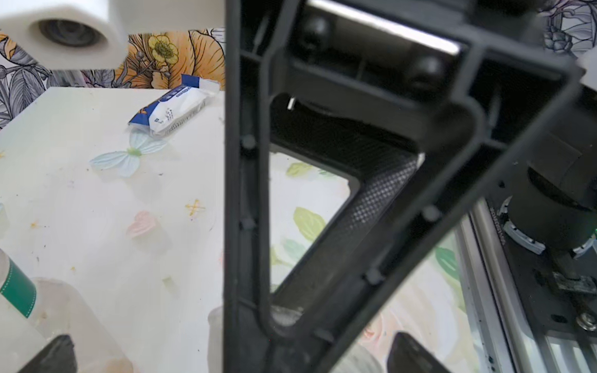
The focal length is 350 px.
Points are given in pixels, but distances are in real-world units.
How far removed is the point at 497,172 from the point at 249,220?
45mm

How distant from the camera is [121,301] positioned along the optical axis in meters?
0.336

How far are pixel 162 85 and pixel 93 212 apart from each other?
36.7cm

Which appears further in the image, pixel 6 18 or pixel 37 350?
pixel 37 350

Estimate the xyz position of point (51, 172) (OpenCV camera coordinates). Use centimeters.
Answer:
(-37.1, -1.8, 46.4)

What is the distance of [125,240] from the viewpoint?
385 mm

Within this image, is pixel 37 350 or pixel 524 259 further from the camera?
pixel 524 259

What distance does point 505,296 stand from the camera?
355 millimetres

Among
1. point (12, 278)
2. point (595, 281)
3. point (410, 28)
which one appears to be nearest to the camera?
point (410, 28)

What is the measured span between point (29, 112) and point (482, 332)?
0.743 meters

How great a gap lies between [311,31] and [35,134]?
65.4 cm

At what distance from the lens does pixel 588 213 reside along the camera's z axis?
1.096ft

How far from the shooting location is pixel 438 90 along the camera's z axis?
0.068 meters

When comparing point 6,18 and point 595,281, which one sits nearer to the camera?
point 6,18

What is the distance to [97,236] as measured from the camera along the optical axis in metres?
0.389

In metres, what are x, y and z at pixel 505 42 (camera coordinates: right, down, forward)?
(0.034, -0.023, 0.064)

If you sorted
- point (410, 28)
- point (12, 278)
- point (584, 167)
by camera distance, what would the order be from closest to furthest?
point (410, 28) < point (12, 278) < point (584, 167)

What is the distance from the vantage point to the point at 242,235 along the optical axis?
0.223 feet

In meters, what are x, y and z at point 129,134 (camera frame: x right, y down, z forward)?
(-0.276, -0.079, 0.520)

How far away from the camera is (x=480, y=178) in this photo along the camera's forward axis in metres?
0.068

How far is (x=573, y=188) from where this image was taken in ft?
0.976

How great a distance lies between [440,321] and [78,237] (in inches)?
15.49

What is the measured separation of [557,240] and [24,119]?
775mm
